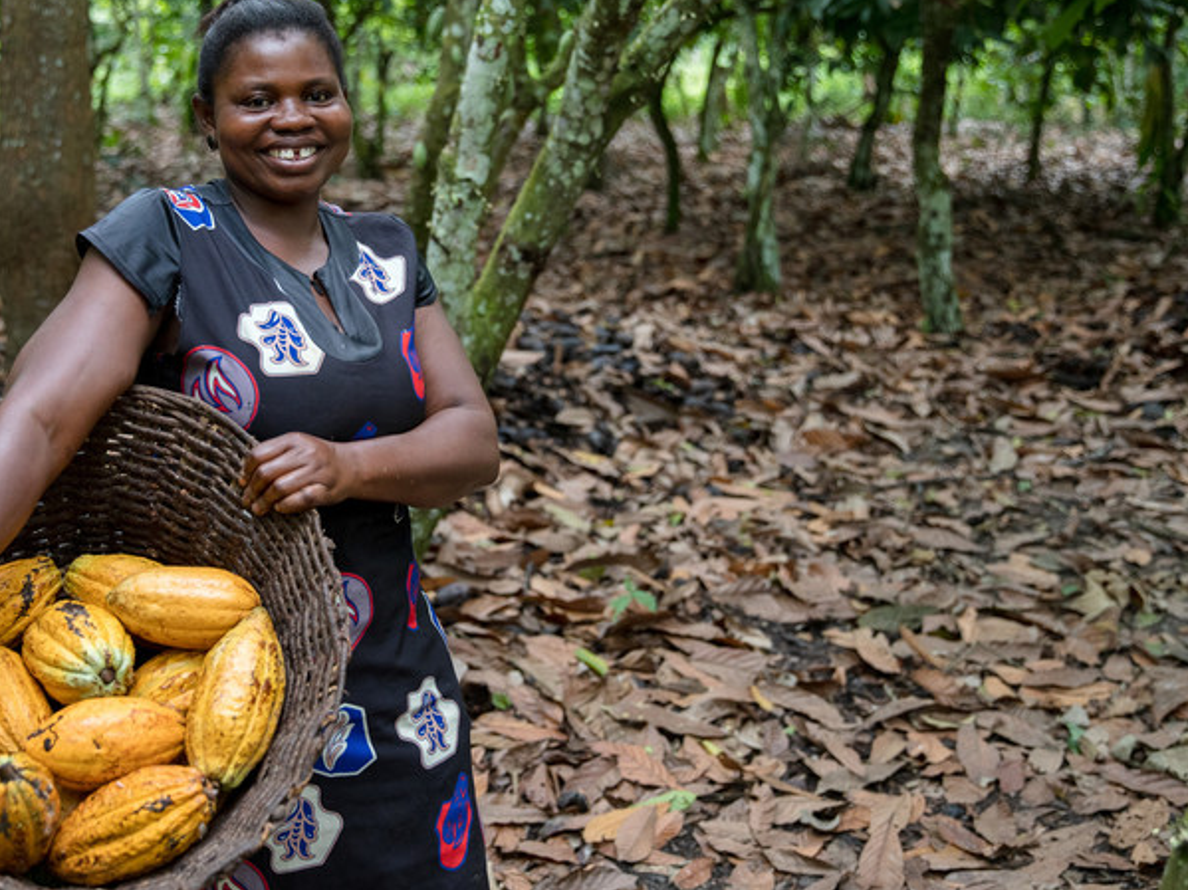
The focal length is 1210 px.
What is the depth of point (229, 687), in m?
1.301
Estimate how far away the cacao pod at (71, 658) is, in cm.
141.6
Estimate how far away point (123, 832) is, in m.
1.214
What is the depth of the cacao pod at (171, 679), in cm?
144.6
